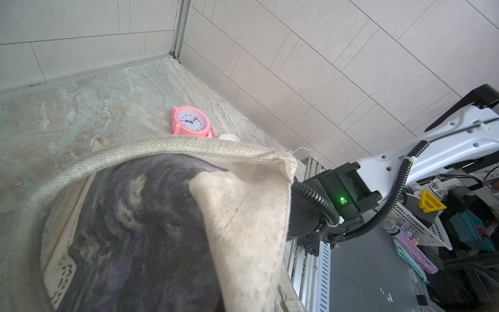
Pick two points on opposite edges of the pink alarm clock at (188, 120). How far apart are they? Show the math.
True size ~ 10.7 cm
Edges: (172, 119), (209, 123)
Size in pixels = sqrt((209 - 172)**2 + (123 - 119)**2) = 37 px
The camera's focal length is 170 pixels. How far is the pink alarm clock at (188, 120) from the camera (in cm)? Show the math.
Distance from the camera = focal length * true size / size in pixels = 170 * 10.7 / 37 = 49.2 cm
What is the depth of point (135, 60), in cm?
58.7
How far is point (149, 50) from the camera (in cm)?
61.5
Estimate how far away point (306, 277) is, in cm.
43.6
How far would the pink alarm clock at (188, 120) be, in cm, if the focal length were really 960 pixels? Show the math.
Distance from the camera = focal length * true size / size in pixels = 960 * 10.7 / 37 = 277.6 cm
